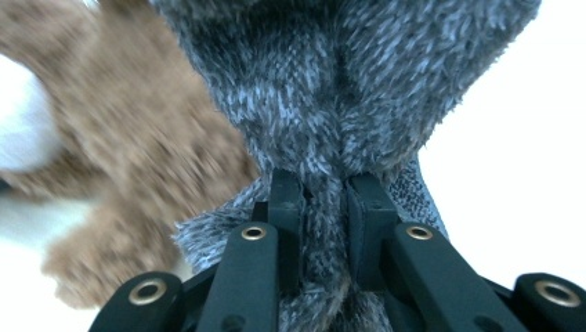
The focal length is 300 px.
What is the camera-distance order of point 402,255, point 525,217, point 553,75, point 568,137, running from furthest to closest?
point 553,75 > point 568,137 > point 525,217 > point 402,255

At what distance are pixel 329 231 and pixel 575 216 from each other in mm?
187

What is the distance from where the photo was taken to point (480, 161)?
0.205 meters

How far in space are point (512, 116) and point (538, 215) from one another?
0.077 metres

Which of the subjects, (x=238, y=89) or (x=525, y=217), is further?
(x=525, y=217)

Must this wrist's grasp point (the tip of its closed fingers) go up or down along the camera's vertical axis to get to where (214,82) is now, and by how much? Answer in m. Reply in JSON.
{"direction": "up", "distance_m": 0.032}

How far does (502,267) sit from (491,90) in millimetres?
138

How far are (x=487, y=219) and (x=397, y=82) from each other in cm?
14.9

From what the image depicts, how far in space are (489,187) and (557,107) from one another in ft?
0.298

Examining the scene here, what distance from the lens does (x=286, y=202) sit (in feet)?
0.256

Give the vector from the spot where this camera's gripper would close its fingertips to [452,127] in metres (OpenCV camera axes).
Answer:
(0.110, -0.037, 0.109)

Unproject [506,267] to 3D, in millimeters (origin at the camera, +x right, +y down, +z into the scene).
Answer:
(123, 58, 171)

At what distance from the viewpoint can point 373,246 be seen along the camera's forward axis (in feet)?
0.259

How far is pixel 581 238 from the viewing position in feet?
0.572

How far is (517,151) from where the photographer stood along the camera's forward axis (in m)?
0.205

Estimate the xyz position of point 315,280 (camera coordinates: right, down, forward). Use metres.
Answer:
(0.007, 0.033, 0.087)

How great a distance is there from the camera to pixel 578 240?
0.571 feet

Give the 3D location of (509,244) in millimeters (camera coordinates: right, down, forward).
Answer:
(129, 46, 177)

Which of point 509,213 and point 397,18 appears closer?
point 397,18

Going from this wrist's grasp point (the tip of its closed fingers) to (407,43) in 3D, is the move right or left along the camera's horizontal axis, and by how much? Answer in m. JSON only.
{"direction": "right", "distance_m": 0.021}

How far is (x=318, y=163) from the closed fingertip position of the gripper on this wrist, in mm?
28

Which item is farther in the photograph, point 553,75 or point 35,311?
point 553,75

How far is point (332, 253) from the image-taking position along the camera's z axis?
0.285ft

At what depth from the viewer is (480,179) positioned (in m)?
0.199

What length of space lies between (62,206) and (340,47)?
0.236 metres

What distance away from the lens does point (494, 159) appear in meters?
0.204

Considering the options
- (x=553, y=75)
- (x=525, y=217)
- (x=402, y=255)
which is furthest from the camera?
(x=553, y=75)
